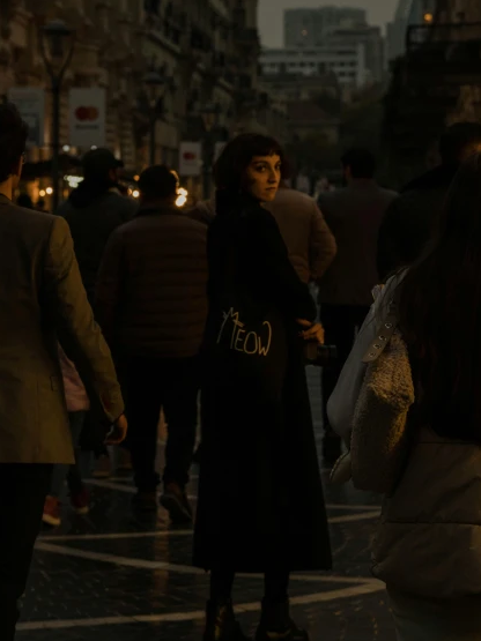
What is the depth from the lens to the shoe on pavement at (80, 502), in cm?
1098.4
